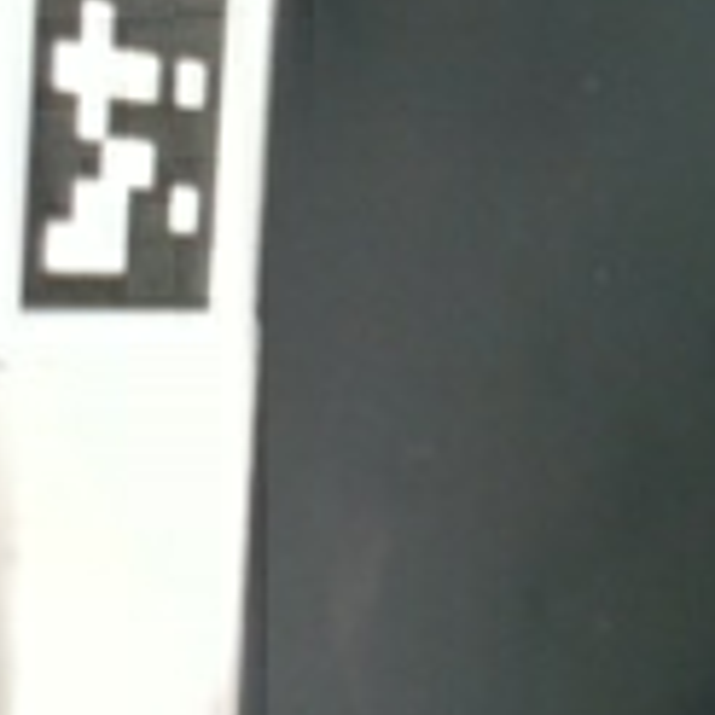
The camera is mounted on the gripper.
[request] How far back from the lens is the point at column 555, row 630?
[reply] 5.8 inches from the camera.
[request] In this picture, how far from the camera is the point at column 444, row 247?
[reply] I'd say 5.4 inches.
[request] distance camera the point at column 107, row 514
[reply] Approximately 3.7 inches.
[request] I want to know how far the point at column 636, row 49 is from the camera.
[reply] Estimated at 5.4 inches.
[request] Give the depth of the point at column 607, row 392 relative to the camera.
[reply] Its depth is about 5.7 inches.
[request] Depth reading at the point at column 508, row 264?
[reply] Close to 5.5 inches.
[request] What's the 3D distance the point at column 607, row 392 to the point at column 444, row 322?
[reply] Around 1.1 inches.
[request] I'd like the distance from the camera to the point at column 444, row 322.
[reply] Somewhere near 5.4 inches.
